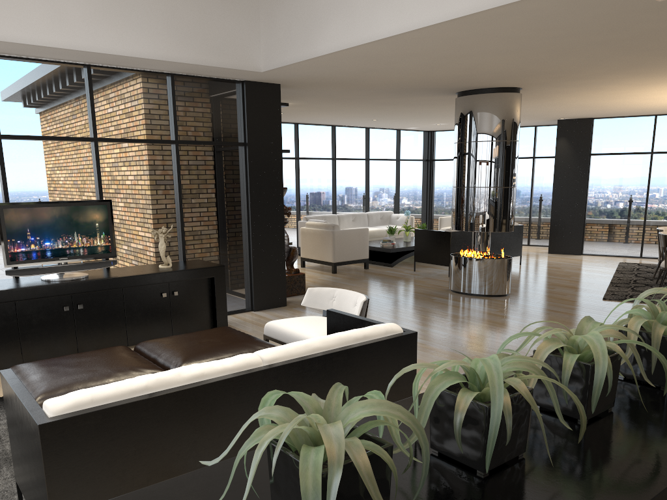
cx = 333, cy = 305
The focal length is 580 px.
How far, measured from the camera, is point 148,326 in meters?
5.75

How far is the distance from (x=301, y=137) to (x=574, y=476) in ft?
38.2

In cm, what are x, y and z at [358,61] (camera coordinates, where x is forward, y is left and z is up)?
(561, -24, 238)

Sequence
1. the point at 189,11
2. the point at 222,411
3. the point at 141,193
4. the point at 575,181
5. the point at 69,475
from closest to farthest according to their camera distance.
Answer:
the point at 69,475 → the point at 222,411 → the point at 189,11 → the point at 141,193 → the point at 575,181

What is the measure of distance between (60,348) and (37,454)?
331 centimetres

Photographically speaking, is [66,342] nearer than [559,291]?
Yes

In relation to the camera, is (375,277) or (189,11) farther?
(375,277)

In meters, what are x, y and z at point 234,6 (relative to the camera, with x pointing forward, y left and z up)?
(5.81, 1.00, 3.01)

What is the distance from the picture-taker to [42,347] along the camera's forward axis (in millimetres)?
5165

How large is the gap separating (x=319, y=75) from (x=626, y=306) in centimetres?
472

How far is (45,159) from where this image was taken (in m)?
5.56

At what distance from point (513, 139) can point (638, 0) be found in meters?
3.77

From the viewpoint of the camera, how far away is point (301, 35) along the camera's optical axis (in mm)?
5499

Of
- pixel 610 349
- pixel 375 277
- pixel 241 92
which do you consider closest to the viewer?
pixel 610 349

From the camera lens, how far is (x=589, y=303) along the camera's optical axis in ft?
24.6

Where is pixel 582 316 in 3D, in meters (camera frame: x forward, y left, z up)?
(6.82, -2.95, -0.13)

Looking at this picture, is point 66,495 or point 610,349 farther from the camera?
point 66,495

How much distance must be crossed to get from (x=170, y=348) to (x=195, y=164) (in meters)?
3.15

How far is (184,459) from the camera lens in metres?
2.54

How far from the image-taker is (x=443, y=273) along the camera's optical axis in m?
9.94

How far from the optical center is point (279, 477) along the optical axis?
3.05ft

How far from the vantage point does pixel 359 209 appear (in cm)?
1332

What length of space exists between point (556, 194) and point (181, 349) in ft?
33.2
